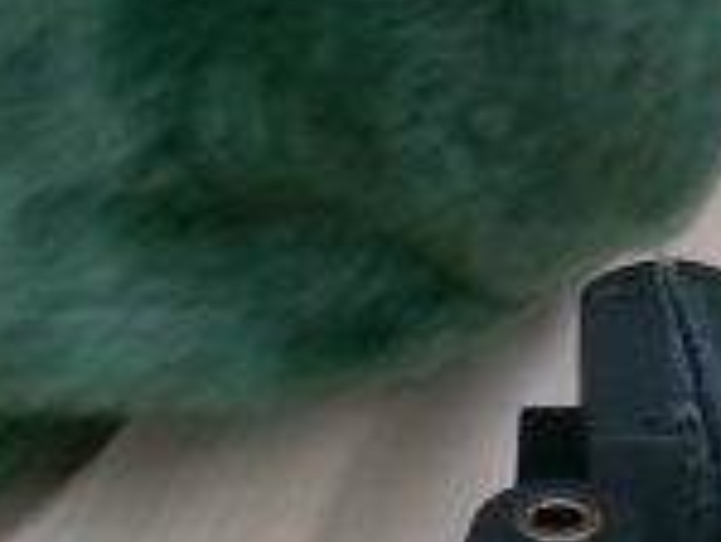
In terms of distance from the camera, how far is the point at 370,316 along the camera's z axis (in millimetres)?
121

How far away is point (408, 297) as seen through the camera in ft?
0.392

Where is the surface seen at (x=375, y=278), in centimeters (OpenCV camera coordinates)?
(0.2, 0.1, 11.9)

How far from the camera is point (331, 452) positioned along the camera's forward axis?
136 millimetres

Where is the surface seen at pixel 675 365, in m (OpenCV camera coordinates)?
(0.026, 0.008, 0.085)

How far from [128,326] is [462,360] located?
0.043 m

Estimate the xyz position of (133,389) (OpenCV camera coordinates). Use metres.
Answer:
(-0.024, 0.013, 0.124)

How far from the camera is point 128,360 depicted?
123 millimetres

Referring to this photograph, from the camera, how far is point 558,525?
0.235 ft

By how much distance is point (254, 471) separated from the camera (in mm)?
135

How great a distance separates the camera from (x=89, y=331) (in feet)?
0.403

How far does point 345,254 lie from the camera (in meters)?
0.118

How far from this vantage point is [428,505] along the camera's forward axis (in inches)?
5.23
